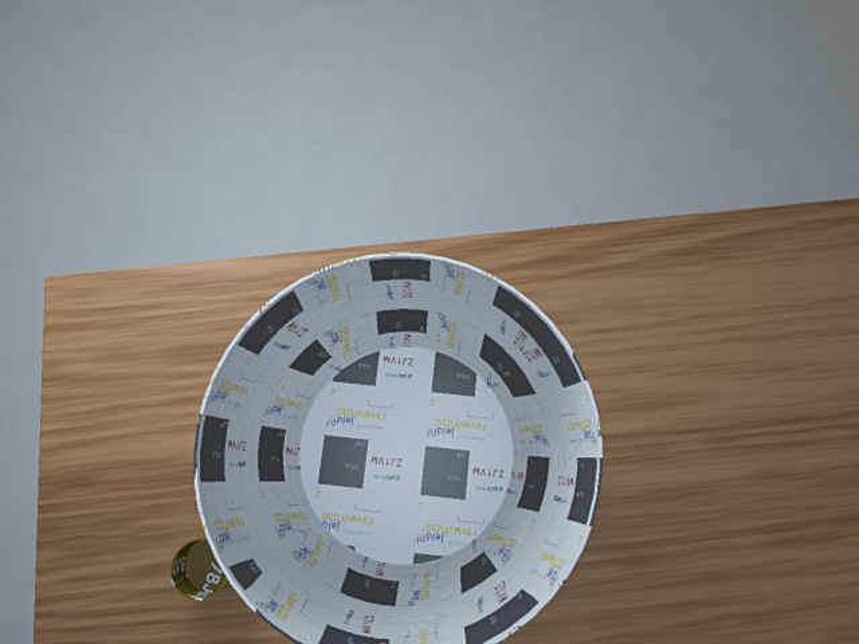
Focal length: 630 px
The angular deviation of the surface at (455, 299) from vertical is 10°.
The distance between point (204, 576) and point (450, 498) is 19.9 centimeters.
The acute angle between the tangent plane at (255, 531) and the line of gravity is 11°.
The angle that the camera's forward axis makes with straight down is 13°.
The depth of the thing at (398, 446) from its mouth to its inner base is 14.7 centimeters.
